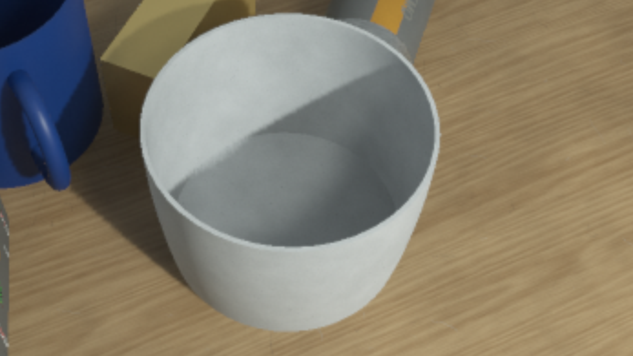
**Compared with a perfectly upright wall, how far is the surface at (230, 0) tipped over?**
0 degrees

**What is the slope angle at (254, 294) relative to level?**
86 degrees

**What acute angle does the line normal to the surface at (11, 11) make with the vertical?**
90 degrees

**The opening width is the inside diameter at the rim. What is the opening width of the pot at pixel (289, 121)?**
124 mm

